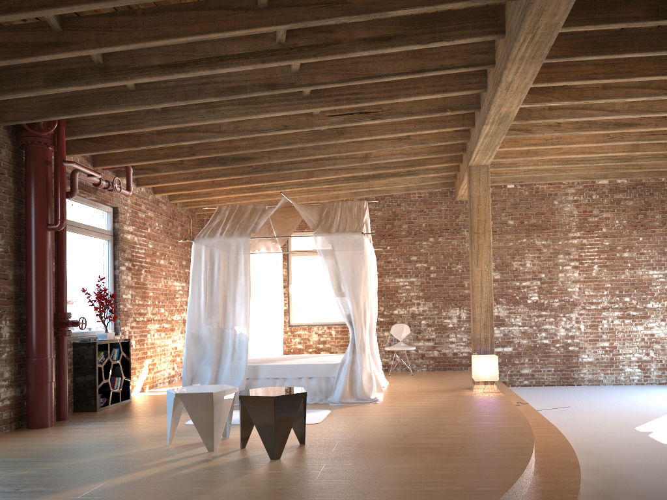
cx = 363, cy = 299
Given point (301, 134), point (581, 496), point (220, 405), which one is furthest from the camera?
point (301, 134)

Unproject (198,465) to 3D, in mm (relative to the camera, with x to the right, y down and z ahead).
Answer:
(-1211, 1239, 4284)

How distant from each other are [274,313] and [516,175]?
15.6 feet

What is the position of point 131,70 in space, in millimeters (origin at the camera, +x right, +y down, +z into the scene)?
(-2012, -1994, 4999)

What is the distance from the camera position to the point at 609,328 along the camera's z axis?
1031 centimetres

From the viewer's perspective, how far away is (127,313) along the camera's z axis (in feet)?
27.2

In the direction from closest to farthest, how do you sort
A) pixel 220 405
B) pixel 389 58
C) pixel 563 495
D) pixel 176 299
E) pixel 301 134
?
pixel 563 495, pixel 220 405, pixel 389 58, pixel 301 134, pixel 176 299

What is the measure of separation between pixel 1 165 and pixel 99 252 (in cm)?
209

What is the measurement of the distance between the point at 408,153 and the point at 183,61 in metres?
4.00

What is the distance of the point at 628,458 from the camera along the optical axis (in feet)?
17.5

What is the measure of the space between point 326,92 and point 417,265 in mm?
5055

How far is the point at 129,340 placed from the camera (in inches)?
304

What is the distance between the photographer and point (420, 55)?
5.37 metres

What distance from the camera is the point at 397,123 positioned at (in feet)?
23.4

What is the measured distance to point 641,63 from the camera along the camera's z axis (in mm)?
5754

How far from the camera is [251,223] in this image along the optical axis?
773 cm

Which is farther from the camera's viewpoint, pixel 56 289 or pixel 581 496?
pixel 56 289

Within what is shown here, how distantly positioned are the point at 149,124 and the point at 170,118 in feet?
0.78

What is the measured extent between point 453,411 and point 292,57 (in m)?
3.94

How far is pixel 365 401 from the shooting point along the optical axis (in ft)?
23.0

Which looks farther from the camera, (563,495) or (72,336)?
(72,336)

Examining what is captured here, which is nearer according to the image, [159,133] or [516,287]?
[159,133]

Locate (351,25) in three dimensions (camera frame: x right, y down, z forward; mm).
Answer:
(-100, -2312, 4834)
